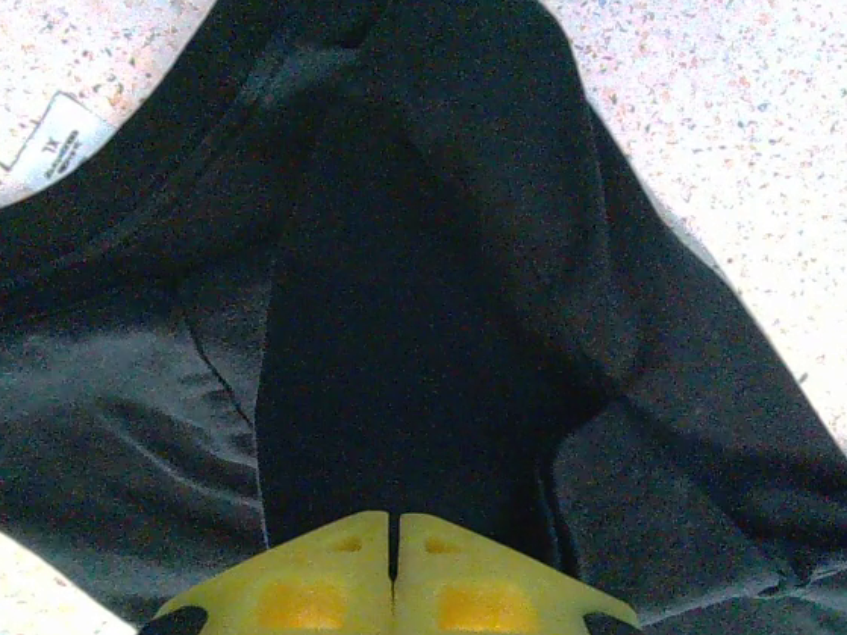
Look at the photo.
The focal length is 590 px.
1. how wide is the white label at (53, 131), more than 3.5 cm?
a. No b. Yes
a. No
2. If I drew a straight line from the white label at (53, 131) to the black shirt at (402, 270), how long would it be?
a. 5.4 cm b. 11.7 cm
b. 11.7 cm
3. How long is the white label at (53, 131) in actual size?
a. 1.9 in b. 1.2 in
b. 1.2 in
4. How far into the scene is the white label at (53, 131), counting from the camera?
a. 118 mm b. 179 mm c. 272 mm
b. 179 mm
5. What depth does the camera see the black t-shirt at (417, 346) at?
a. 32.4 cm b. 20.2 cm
b. 20.2 cm
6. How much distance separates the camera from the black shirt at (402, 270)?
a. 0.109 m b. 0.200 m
b. 0.200 m
